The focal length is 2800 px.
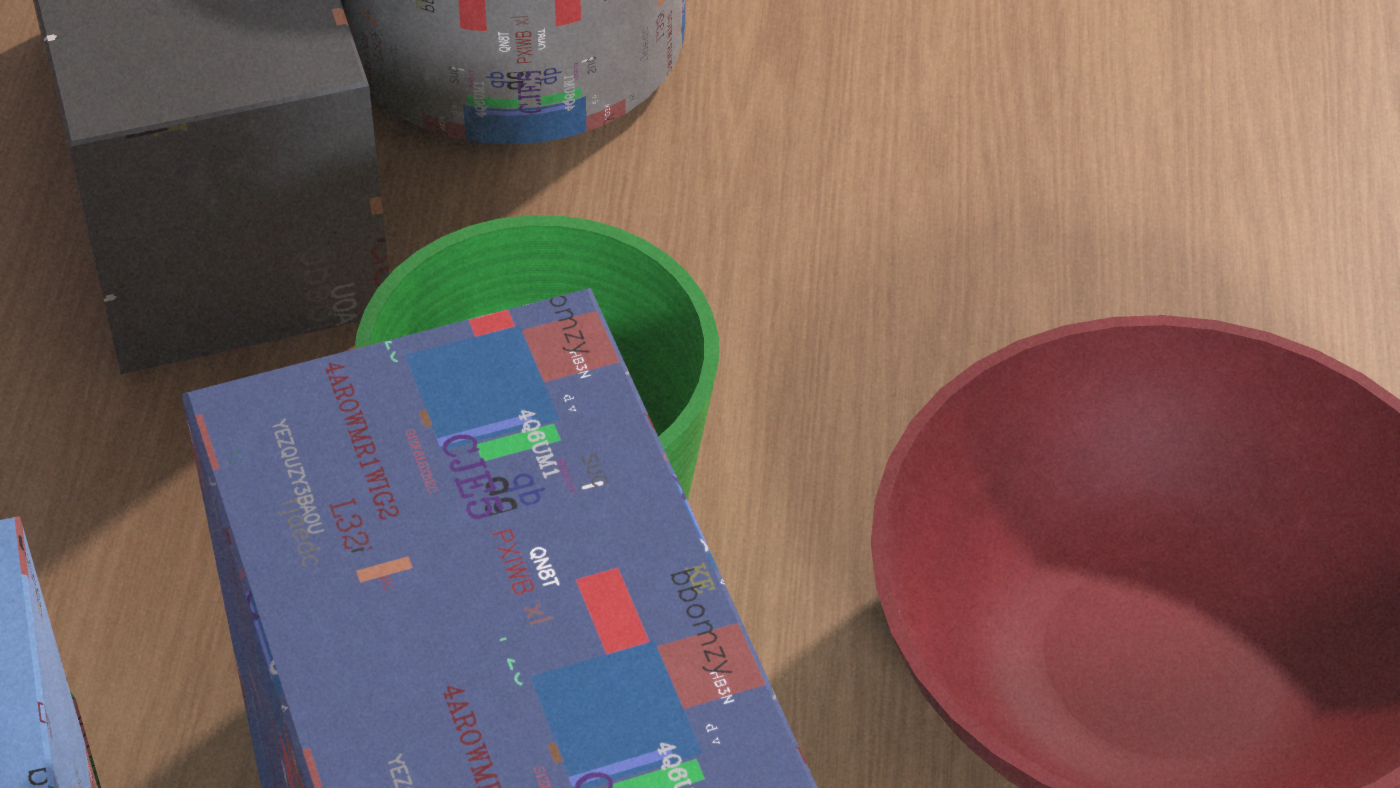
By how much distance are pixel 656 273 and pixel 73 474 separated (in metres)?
0.159

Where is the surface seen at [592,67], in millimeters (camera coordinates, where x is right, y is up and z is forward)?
(-27, 81, 693)

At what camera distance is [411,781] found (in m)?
0.343

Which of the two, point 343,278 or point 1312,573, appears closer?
point 1312,573

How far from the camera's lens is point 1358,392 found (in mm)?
612

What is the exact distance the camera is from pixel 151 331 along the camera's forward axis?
0.654m

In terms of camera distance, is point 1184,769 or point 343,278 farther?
point 343,278

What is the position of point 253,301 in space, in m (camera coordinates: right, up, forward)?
(-0.105, 0.022, 0.657)

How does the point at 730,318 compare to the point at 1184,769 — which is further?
the point at 730,318

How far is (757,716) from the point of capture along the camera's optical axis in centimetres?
35.0

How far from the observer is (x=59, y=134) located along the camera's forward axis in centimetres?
71.4

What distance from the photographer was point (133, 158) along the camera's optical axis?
61.2 centimetres

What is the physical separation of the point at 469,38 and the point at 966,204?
5.16 inches

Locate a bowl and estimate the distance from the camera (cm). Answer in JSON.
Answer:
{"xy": [1153, 560], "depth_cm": 62.7}

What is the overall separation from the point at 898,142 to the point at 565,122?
0.281 feet

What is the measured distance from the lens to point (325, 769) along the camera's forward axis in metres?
0.344

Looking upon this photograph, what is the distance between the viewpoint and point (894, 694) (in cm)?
60.8

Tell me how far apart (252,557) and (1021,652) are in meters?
0.279
